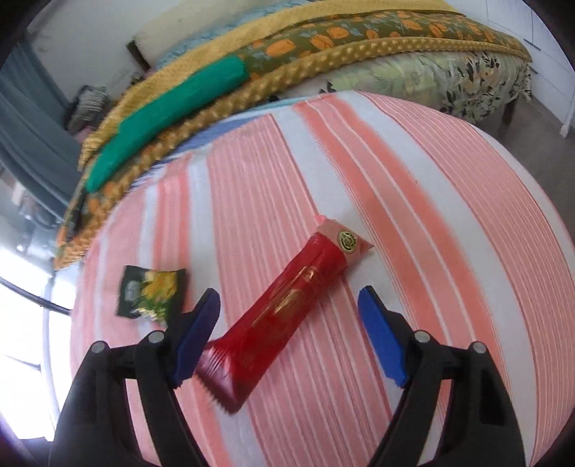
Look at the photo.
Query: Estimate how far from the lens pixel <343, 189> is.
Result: Somewhere near 16.1cm.
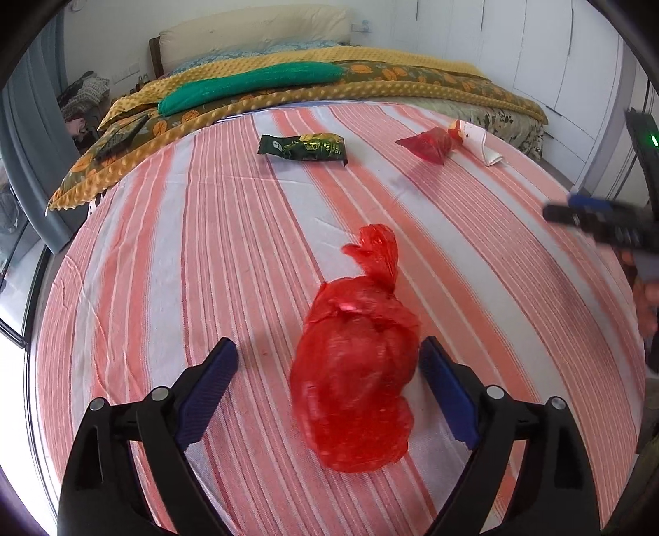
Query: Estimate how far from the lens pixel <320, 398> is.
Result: Somewhere near 7.4cm.
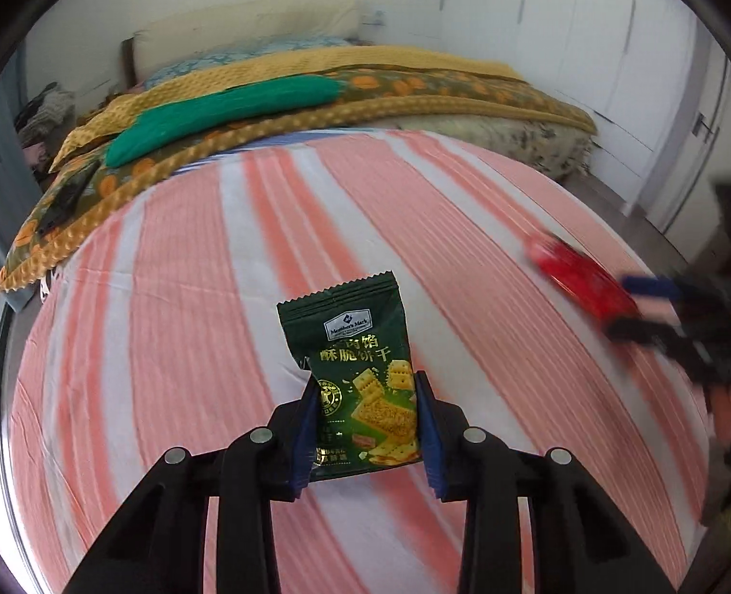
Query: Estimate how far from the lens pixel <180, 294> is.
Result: Somewhere near 17.2cm.
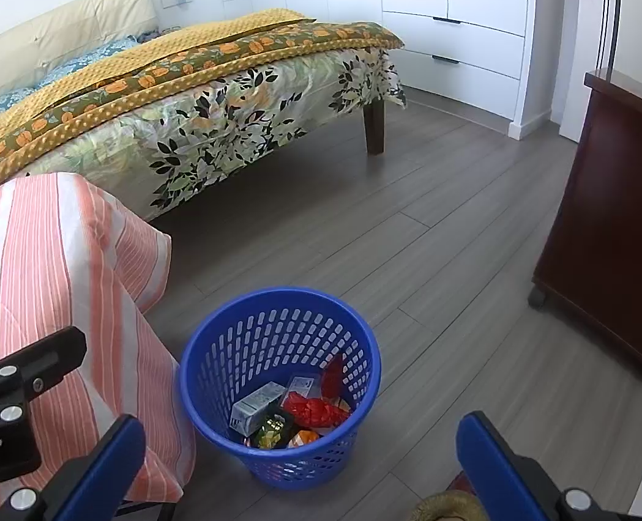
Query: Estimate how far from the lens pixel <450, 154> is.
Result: Somewhere near 143.0cm.
